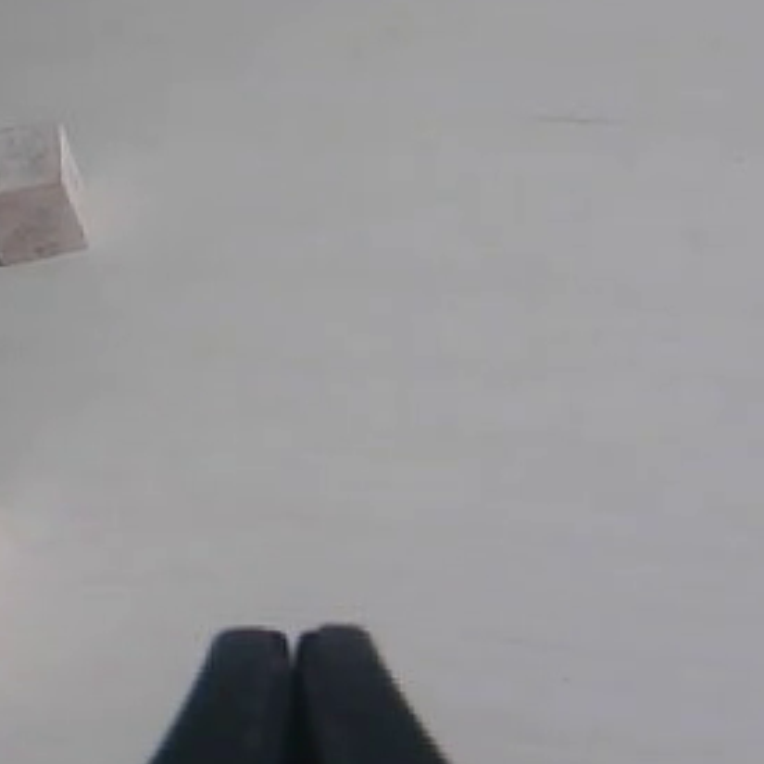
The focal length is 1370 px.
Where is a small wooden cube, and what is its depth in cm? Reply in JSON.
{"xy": [23, 168], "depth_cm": 55.8}
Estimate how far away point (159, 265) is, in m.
0.56
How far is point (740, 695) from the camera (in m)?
0.41
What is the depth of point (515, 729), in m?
0.41
